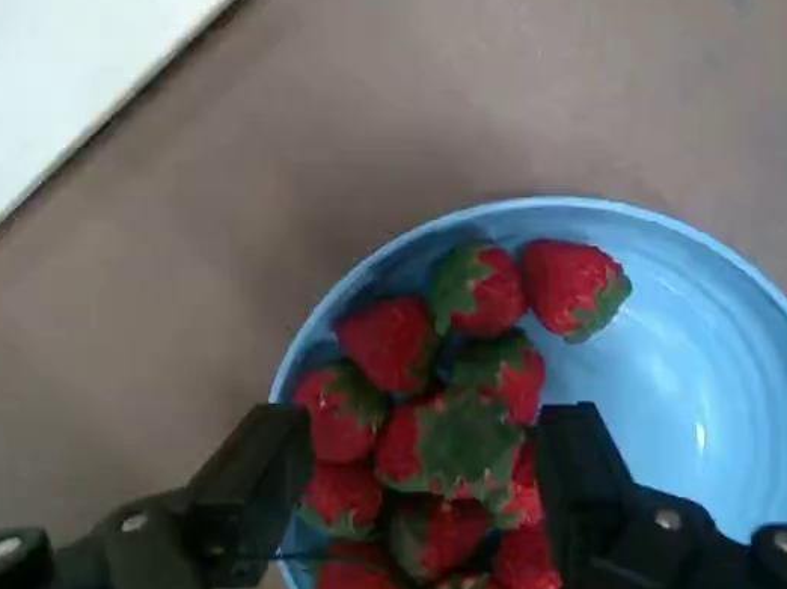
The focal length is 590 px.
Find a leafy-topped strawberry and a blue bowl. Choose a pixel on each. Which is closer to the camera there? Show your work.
Leafy-topped strawberry: at (477, 299), depth: about 17.7 cm
Blue bowl: at (710, 383), depth: about 21.0 cm
Comparison: 17.7 < 21.0
Closer: leafy-topped strawberry
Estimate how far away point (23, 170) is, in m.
0.207
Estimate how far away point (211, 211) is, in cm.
21.0
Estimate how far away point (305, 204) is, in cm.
20.9
